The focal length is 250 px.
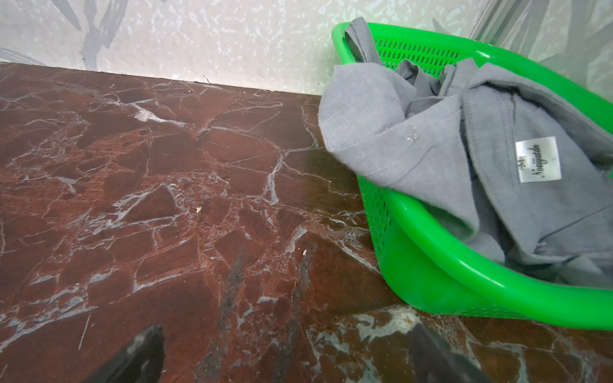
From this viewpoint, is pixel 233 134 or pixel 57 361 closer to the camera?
pixel 57 361

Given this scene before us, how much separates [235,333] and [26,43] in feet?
1.694

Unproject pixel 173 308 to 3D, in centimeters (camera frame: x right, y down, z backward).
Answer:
(-9.2, 7.5, -16.0)

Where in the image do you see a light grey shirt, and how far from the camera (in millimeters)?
[416,145], 128 millimeters

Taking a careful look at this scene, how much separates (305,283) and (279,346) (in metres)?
0.046

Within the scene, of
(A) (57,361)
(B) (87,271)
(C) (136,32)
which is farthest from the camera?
(C) (136,32)

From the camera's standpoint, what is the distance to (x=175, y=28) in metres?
0.355

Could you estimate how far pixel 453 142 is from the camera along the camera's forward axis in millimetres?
138

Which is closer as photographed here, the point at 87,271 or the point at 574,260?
the point at 87,271

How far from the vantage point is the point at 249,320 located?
16.5cm

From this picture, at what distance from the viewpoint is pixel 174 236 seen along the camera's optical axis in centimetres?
19.4

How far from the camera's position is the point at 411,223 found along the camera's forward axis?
12.0cm

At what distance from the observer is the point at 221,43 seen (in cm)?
37.5

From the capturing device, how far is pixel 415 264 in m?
0.155

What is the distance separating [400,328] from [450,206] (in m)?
0.106

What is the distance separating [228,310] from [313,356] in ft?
0.209

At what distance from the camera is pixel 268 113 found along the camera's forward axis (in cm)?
34.6

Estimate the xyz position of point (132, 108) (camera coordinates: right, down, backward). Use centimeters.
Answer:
(-22.5, -10.0, -29.9)

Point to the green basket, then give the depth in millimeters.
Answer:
[473,277], 107 millimeters
